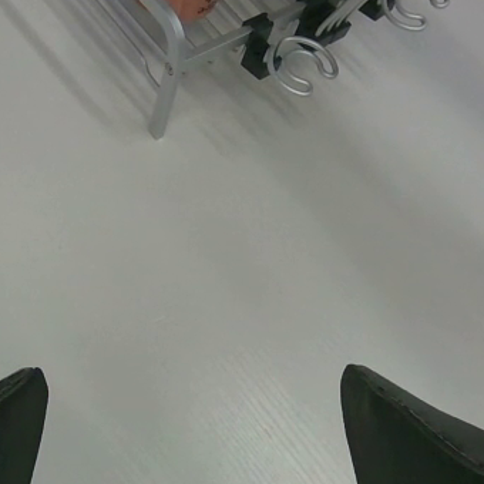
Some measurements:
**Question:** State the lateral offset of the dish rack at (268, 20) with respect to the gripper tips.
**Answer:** 4.9 centimetres right

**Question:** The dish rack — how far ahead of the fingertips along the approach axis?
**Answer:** 30.2 centimetres

